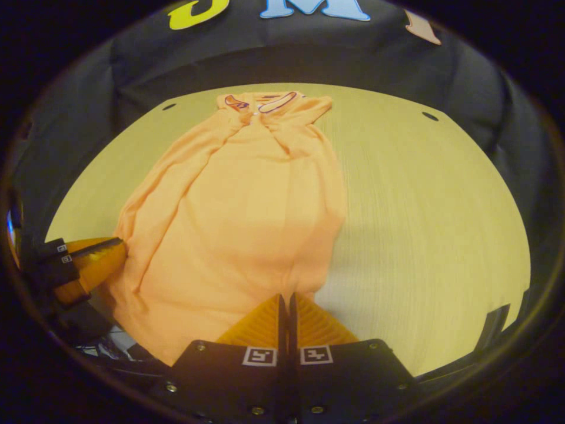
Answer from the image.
**Question:** Of the two, the spot at pixel <218, 171> and the spot at pixel <233, 240>, which one is farther back?
**Answer:** the spot at pixel <218, 171>

**Question:** Say how far the spot at pixel <206, 267> is from the spot at pixel <218, 171>. In inches, please. Round it.
**Answer:** 5 inches

**Question:** which one is more distant the spot at pixel <294, 79> or the spot at pixel <274, 292>
**Answer:** the spot at pixel <294, 79>

**Question:** Give me the range from the camera to the spot at pixel <364, 150>. In inches, please. Round it.
**Answer:** 9 inches

